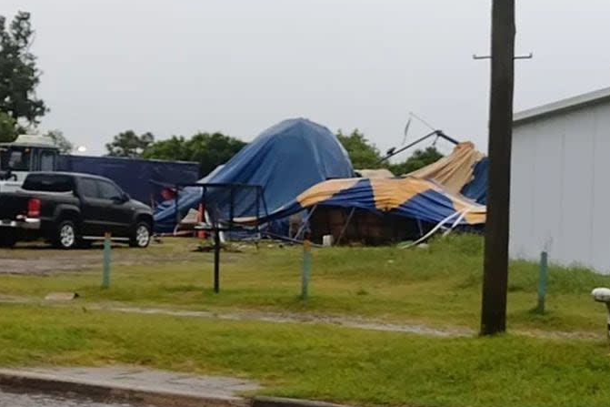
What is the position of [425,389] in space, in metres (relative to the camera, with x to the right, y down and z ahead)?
(0.98, 1.51, 9.47)

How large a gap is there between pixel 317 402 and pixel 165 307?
257 inches

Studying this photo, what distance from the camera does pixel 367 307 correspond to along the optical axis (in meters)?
15.4

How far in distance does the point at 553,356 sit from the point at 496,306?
1180mm

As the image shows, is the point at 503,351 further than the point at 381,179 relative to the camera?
No

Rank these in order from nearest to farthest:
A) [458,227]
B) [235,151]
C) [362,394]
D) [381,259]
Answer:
[362,394]
[381,259]
[458,227]
[235,151]

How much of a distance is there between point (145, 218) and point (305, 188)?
7.57 m

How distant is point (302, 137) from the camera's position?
38.9 metres

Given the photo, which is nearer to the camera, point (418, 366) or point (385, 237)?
point (418, 366)

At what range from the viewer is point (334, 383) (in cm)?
978

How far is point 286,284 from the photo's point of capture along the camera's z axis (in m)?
19.3

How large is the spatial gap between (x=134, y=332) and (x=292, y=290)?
569 cm

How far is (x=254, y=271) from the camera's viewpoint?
75.2ft

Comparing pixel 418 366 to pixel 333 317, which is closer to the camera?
pixel 418 366

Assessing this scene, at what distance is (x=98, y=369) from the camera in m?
10.9

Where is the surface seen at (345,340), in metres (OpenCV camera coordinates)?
(0.40, 1.39, 11.79)

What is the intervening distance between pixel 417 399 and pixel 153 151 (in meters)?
65.4

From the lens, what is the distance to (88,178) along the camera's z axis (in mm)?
30020

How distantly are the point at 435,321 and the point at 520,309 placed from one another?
1587 mm

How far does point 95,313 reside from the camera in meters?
13.9

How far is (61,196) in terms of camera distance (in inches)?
1129

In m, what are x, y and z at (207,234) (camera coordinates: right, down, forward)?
(-2.94, 0.93, 35.28)

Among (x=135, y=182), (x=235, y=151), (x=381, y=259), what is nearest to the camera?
(x=381, y=259)
